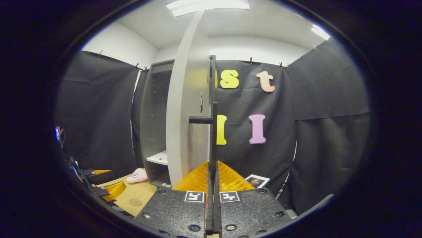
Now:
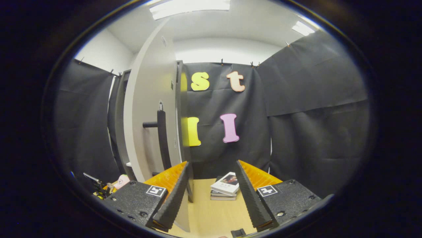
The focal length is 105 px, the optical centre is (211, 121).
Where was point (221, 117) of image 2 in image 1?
[250, 117]
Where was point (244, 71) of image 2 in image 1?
[274, 71]
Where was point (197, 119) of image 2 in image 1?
[225, 118]
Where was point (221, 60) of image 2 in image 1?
[250, 59]
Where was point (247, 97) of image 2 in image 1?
[277, 98]
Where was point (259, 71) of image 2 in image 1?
[288, 72]
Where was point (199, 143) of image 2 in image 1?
[224, 142]
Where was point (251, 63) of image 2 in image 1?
[280, 64]
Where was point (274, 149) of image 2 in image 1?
[297, 155]
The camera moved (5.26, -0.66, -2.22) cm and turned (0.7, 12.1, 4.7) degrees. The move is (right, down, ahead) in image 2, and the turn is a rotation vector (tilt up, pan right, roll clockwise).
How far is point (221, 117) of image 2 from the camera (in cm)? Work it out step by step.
Match in image 1: (250, 117)
Lens distortion: small
Corrected for the turn = (250, 117) rotated by (-0.7, -12.1, -4.7) degrees = (226, 116)
Shift in x = 226 - 221 = 5 px, too small to triangulate
Depth ≈ 95.1 cm
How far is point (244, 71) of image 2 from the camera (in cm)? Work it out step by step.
Match in image 1: (274, 71)
Lens distortion: too large to triangulate
Depth ≈ 103.8 cm
